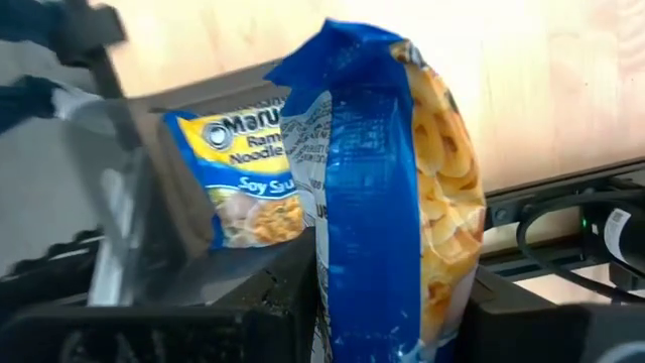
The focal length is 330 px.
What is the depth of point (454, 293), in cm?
6.2
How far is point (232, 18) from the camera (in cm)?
25.5
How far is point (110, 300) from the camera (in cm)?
21.3
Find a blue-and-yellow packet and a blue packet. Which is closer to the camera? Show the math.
Blue-and-yellow packet: pixel (247, 182), depth ≈ 25.3 cm
Blue packet: pixel (388, 192), depth ≈ 5.9 cm
Comparison: 5.9 < 25.3
Answer: blue packet
